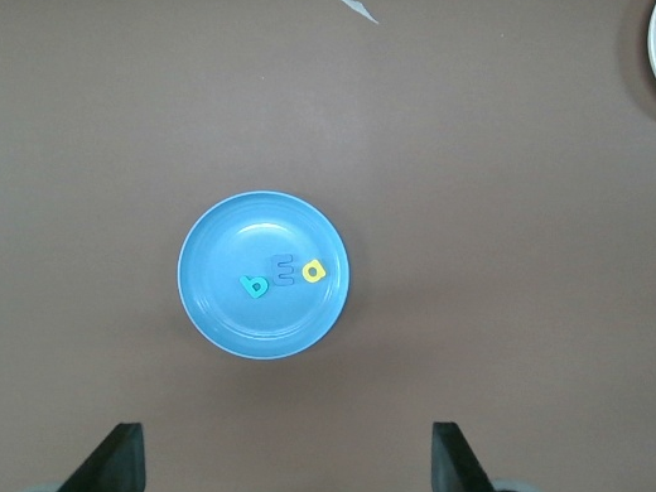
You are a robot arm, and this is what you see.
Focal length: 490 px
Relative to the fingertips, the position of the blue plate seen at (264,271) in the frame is higher.
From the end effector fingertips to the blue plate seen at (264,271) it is 42.4 cm.
